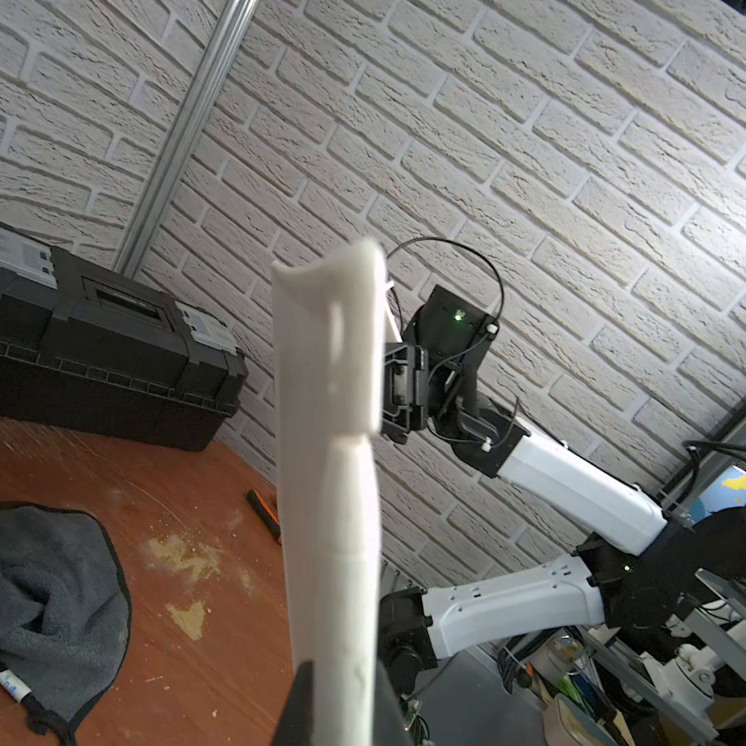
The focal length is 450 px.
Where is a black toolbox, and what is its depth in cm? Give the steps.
Location: (54, 343)
Opposite edges: (63, 426), (104, 268)
Apparent size = sqrt((104 - 63)**2 + (426 - 268)**2) = 163 px
Actual size ~ 22.2 cm
Depth = focal length * actual size / apparent size = 450 * 22.2 / 163 = 61.3 cm
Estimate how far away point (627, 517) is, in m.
0.47
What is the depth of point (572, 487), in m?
0.47
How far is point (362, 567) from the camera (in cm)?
6.5
